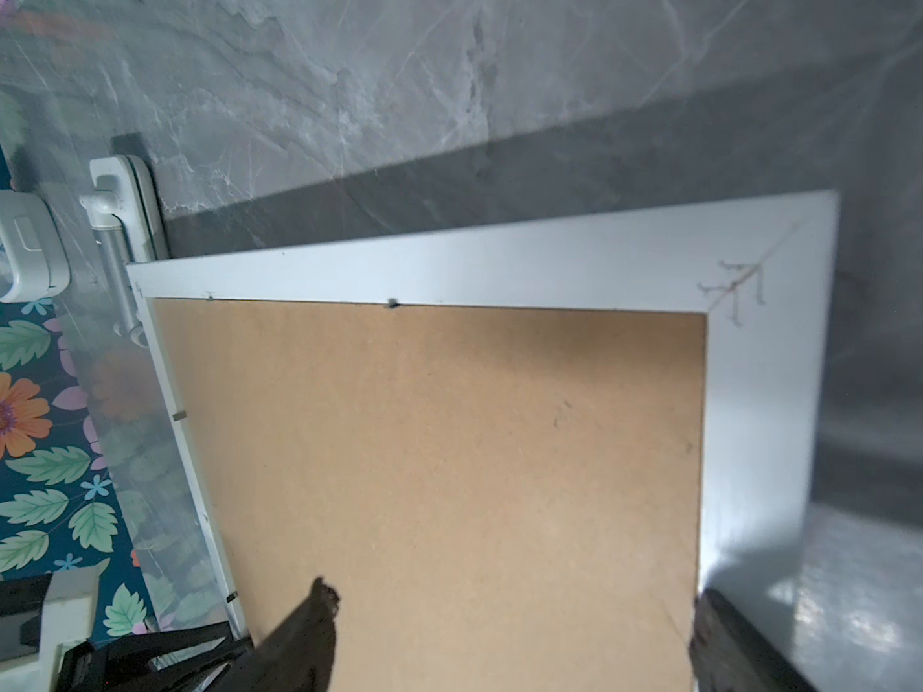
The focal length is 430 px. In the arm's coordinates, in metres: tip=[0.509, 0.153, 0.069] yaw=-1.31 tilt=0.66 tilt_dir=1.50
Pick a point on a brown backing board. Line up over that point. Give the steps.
Brown backing board: at (458, 460)
Where the gripper would land: (578, 528)
Offset right in the image ≈ -0.042 m
Offset up in the image ≈ 0.008 m
Image right, in the arm's axes = (cos(yaw), sin(yaw)) = (cos(-1.31), sin(-1.31)) = (0.258, -0.966)
Image up, in the arm's axes = (-sin(yaw), cos(yaw)) = (0.966, 0.258)
Move = offset right × image right + offset up × image up = -0.042 × (0.258, -0.966) + 0.008 × (0.966, 0.258) = (-0.003, 0.043) m
Target = tip + move = (0.509, 0.153) + (-0.003, 0.043) = (0.506, 0.196) m
Length of the move = √((-0.003)² + 0.043²) = 0.043 m
Already lined up (within 0.02 m)? 0.043 ≥ 0.02, so no
